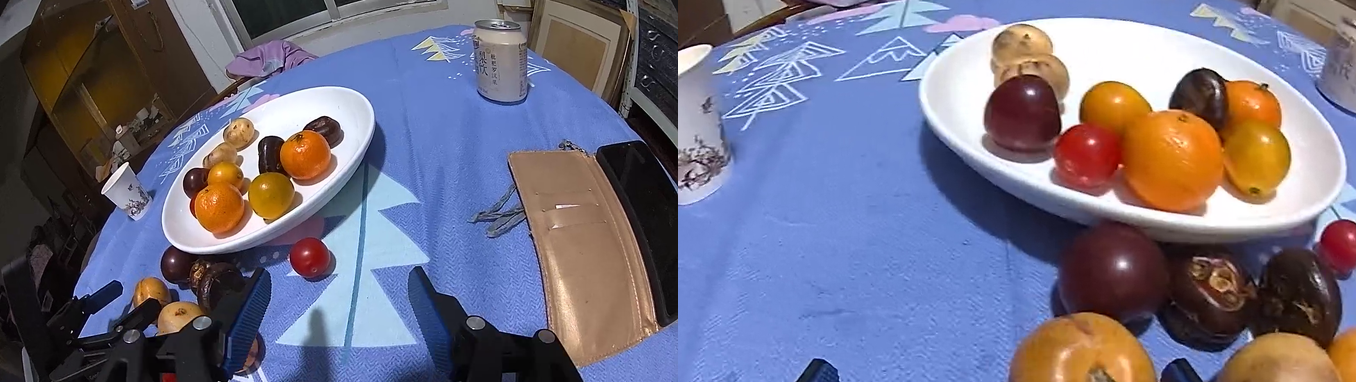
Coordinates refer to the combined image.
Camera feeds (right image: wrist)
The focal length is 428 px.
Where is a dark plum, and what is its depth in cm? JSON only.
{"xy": [1113, 271], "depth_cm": 13.5}
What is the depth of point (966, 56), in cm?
26.7
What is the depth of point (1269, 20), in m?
0.473
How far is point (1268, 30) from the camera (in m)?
0.446
